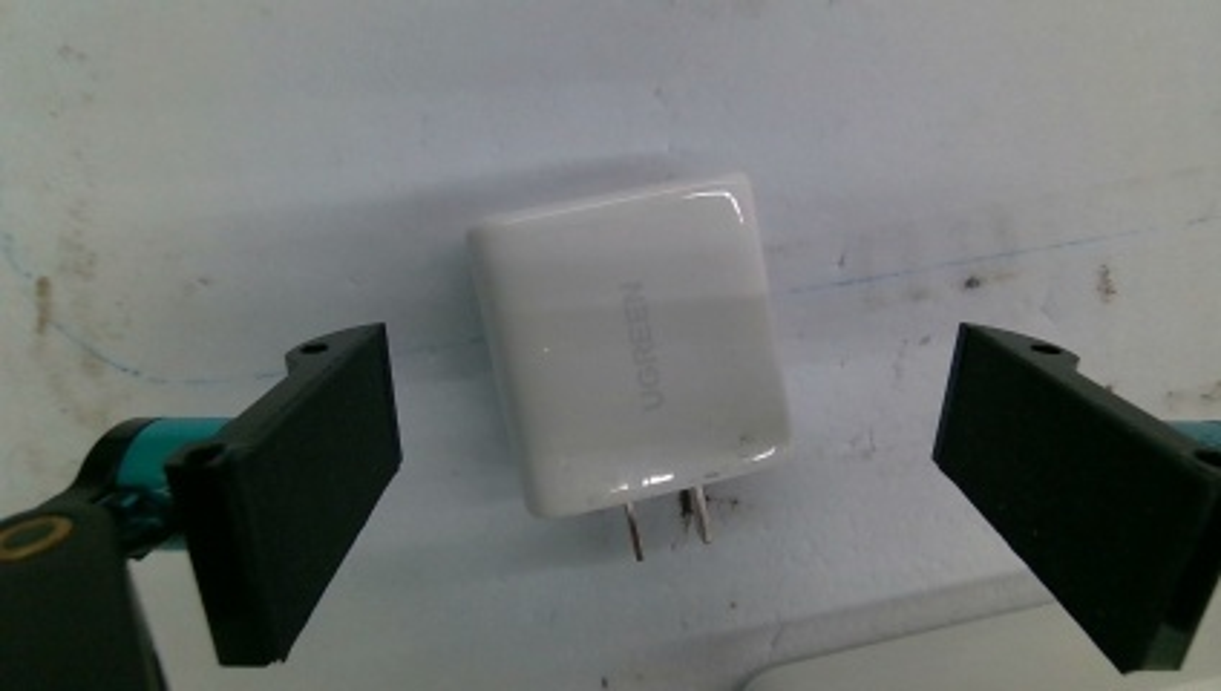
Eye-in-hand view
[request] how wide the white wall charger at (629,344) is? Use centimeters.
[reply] 4.4 cm
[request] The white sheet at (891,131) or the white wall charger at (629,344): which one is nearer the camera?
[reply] The white wall charger
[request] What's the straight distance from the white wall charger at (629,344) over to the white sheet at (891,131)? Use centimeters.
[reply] 7.6 cm
